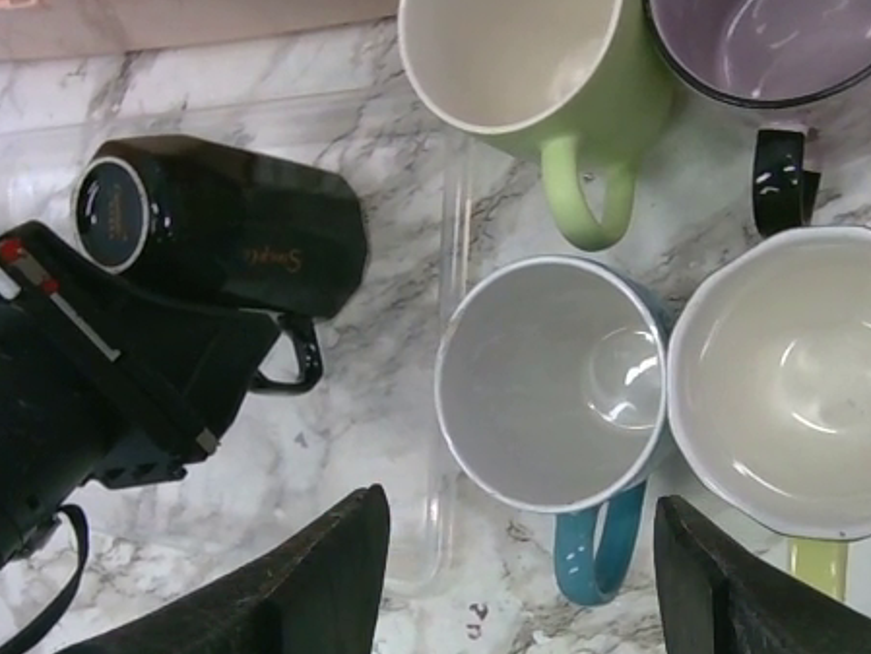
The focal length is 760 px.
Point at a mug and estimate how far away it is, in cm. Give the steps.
Location: (526, 51)
Opposite edges: (421, 98), (672, 98)
Size in the image = 672 - 421 = 251 px
Physical size ≈ 9.1 cm
Depth = focal length * physical size / size in the image = 760 * 9.1 / 251 = 27.6 cm
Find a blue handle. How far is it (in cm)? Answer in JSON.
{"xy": [590, 577], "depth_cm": 25.8}
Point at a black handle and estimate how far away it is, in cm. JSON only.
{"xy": [784, 189], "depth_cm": 23.4}
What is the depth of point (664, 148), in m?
0.324
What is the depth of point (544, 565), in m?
0.360
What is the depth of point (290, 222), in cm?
33.3
